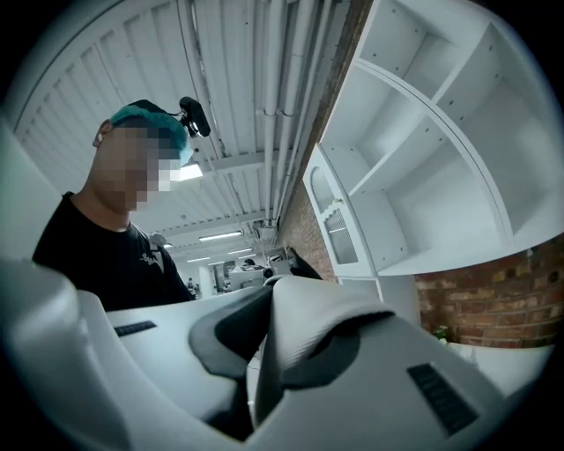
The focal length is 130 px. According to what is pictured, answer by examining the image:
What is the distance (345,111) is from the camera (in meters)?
0.423

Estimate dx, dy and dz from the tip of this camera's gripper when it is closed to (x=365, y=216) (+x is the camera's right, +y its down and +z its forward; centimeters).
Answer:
(33.8, -8.1, 36.4)

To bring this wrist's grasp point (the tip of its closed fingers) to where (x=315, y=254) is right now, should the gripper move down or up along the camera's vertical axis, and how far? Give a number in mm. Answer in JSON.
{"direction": "down", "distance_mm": 369}

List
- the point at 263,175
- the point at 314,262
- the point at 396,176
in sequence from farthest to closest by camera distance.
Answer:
1. the point at 263,175
2. the point at 314,262
3. the point at 396,176

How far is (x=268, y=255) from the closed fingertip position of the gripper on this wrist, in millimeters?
3459

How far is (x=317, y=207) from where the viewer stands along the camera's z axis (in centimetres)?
75.2

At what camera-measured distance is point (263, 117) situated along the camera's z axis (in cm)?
126.6

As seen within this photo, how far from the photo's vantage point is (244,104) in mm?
1072

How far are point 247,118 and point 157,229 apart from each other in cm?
371.1

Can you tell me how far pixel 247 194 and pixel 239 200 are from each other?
0.271 metres

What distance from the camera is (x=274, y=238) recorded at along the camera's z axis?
383.6cm

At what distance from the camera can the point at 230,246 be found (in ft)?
12.621

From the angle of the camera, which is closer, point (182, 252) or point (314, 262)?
point (314, 262)

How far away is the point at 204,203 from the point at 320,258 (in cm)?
243.8

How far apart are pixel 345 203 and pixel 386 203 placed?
0.726ft

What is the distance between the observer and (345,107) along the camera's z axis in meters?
0.408

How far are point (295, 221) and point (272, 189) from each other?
0.701 meters

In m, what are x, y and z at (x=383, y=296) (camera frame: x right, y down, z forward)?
(0.372, 0.263, 0.375)

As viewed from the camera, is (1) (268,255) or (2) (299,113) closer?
(2) (299,113)

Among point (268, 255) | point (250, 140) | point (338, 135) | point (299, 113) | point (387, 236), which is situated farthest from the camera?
point (268, 255)

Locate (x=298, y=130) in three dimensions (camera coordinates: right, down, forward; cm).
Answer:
(17.0, -88.3, 112.0)

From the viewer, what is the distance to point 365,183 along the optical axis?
1.334 feet

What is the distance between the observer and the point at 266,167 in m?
1.529

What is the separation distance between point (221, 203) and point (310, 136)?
2242 mm

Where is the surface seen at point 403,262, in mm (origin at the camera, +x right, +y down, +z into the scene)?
(450, 142, 378)

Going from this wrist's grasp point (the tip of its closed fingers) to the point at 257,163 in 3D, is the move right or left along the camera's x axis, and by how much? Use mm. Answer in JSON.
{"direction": "left", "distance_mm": 294}

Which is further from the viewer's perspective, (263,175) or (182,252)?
(182,252)
